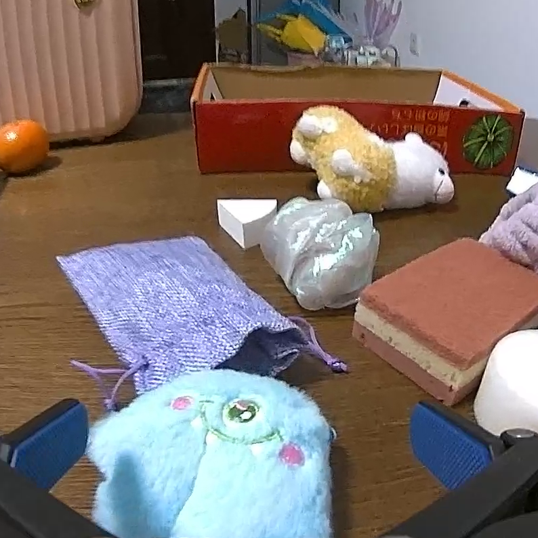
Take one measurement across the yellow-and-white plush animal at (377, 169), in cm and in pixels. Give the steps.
Real span ≈ 13.8 cm
Endpoints: (291, 141), (453, 195)
Span in the image = sqrt((453 - 291)^2 + (195 - 141)^2) = 171 px
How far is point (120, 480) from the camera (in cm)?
15.8
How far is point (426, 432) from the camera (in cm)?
12.6
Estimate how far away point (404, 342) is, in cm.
23.1
